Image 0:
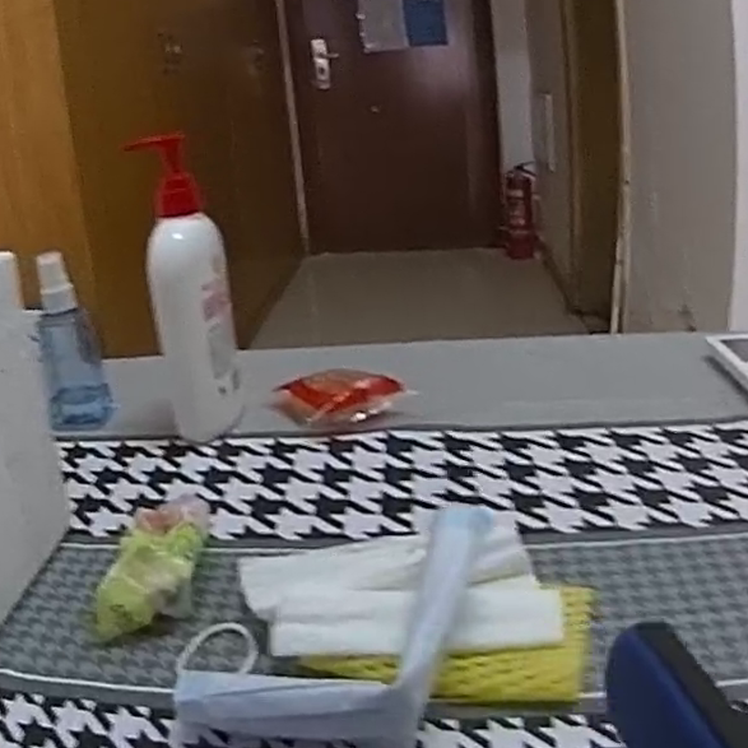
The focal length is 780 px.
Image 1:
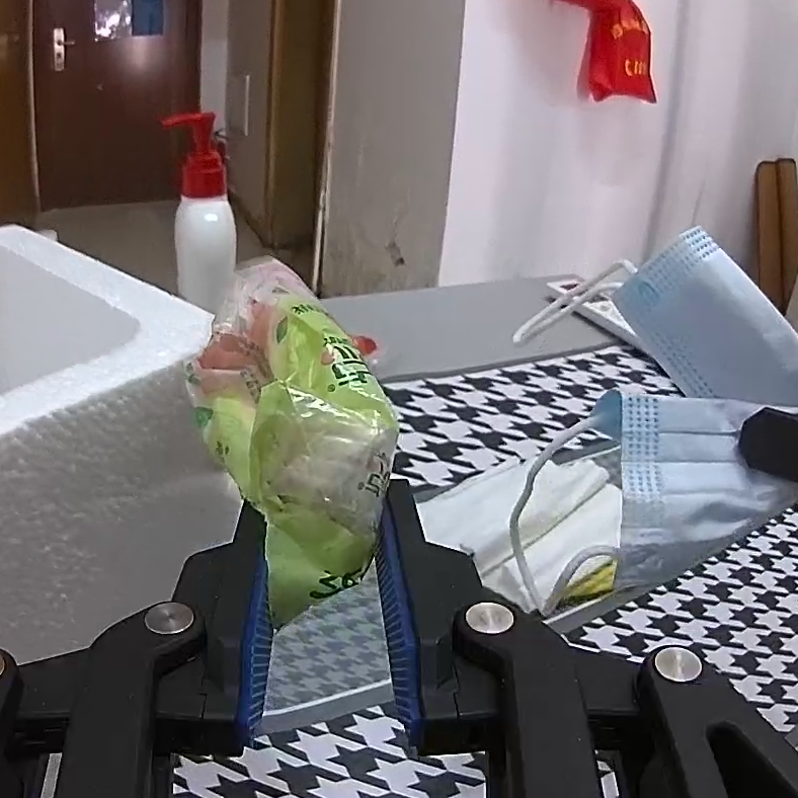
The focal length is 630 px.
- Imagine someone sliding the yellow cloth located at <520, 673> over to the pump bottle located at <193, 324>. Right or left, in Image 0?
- Left
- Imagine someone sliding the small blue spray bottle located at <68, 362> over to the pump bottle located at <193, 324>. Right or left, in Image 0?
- Right
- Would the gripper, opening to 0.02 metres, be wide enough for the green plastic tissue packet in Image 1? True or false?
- False
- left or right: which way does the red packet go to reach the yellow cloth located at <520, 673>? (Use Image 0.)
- Right
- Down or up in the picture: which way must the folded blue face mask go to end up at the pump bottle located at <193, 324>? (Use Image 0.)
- Up
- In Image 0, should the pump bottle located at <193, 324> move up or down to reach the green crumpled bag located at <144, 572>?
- Down
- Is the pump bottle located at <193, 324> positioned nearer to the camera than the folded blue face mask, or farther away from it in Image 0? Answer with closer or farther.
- Farther
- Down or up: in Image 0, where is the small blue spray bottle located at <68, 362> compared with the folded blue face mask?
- Up
